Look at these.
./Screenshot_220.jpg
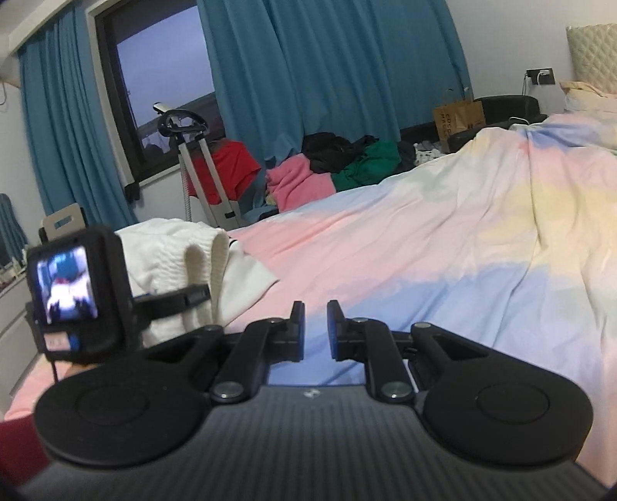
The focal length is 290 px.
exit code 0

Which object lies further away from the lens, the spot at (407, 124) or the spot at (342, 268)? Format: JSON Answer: {"result": "spot at (407, 124)"}
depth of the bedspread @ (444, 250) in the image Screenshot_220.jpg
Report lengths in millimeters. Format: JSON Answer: {"result_mm": 355}
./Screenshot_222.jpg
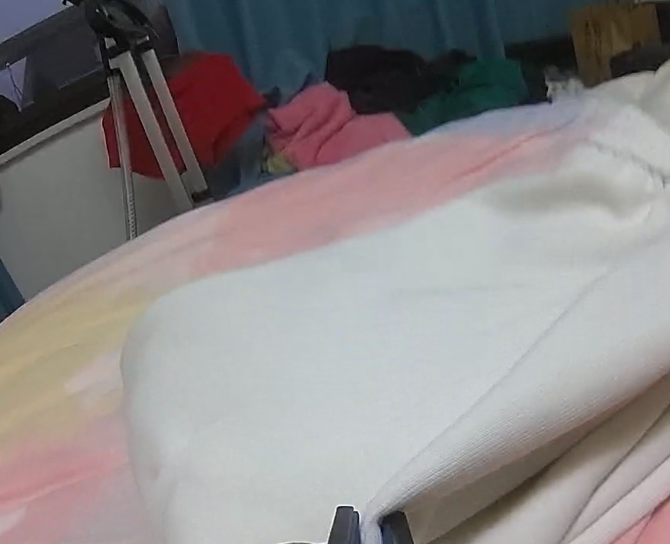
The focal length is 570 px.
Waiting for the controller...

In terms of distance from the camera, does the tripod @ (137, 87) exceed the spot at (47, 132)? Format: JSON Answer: {"result": false}
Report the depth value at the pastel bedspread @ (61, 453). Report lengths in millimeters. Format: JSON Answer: {"result_mm": 372}
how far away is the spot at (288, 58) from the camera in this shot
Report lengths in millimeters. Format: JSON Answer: {"result_mm": 1730}
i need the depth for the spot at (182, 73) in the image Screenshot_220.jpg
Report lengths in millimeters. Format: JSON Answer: {"result_mm": 1567}
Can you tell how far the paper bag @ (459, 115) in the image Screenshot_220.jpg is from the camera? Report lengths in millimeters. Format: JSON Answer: {"result_mm": 1328}
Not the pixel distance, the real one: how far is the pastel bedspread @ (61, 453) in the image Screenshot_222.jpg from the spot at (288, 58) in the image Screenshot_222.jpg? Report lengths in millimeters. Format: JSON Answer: {"result_mm": 1578}
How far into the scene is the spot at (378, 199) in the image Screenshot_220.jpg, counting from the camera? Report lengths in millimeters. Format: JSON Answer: {"result_mm": 555}
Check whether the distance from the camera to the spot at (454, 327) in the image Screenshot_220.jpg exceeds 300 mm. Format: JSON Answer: {"result": false}
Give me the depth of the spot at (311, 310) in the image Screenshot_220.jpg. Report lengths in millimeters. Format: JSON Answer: {"result_mm": 322}
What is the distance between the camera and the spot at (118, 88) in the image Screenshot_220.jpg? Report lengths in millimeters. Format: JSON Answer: {"result_mm": 1523}
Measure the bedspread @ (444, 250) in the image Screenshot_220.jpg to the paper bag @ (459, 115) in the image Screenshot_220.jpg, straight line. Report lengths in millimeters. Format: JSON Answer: {"result_mm": 1362}
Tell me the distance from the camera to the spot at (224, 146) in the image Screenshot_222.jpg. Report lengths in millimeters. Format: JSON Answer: {"result_mm": 1507}
